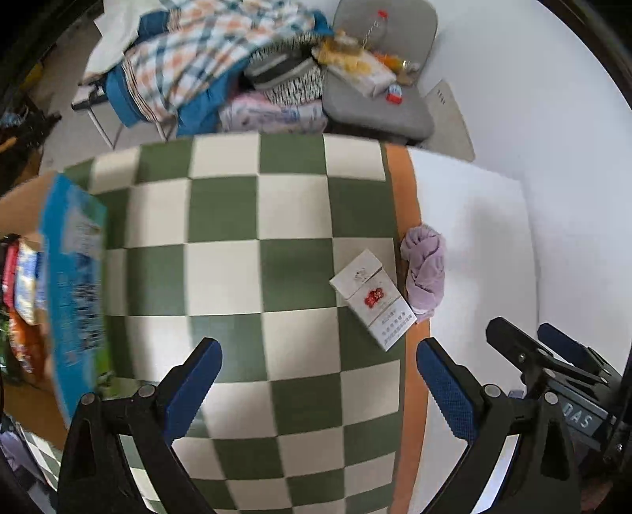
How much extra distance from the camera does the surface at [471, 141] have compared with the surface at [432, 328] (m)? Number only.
0.27
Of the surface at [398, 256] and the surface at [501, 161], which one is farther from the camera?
surface at [501, 161]
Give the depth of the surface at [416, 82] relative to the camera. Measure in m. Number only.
0.71
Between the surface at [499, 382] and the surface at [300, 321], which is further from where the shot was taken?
surface at [499, 382]
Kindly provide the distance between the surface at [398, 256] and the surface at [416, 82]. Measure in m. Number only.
0.92
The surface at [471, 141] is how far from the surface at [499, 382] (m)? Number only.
0.65
